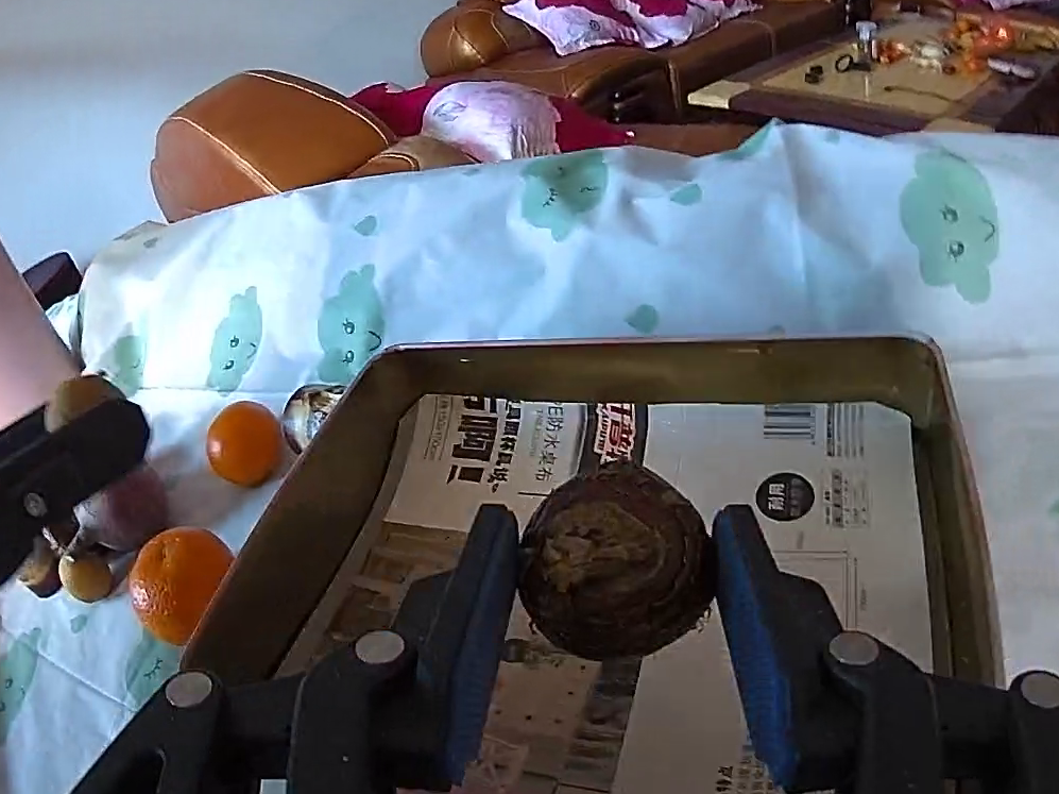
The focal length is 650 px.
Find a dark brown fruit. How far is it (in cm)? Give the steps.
Location: (616, 555)
Edge pixels: (526, 608), (701, 521)
Span in the image = sqrt((701 - 526)^2 + (608 - 521)^2) = 195 px
Real span ≈ 3.4 cm
Depth = focal length * real span / span in the image = 650 * 3.4 / 195 = 11.3 cm
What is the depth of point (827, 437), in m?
0.216
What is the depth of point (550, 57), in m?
2.147
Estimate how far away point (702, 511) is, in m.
0.209
